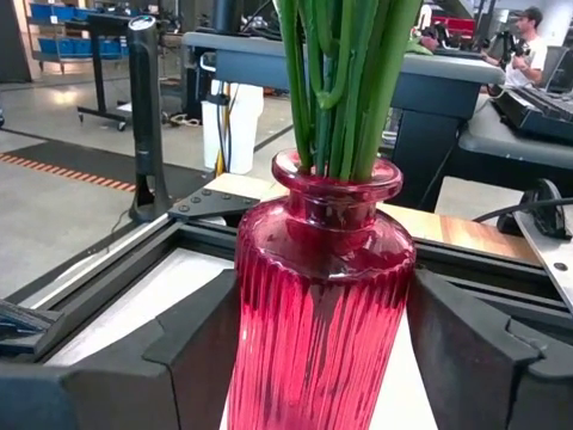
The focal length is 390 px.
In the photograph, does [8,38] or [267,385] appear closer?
[267,385]

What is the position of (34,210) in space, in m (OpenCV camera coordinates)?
(-1.344, -0.022, 2.037)

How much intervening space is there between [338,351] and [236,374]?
0.111 ft

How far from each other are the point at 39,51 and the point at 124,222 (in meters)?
4.05

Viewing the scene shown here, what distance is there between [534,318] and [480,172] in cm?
29.0

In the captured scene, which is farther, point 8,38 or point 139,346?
point 8,38

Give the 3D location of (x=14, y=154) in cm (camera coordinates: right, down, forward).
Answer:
(-192.8, -42.7, 271.5)

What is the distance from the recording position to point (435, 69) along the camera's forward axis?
48.2cm

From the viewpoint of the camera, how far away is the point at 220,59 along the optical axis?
59.9cm

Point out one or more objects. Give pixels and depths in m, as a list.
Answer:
- red vase (324, 303): 0.096 m

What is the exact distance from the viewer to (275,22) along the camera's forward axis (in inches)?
25.34

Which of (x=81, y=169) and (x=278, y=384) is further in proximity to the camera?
(x=81, y=169)

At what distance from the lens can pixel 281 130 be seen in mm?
3745

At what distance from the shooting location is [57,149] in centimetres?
285.5

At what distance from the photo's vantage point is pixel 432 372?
85 millimetres

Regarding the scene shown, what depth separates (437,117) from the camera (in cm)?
50.9

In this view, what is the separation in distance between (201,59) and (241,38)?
100 millimetres

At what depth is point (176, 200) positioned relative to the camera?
2.33 metres
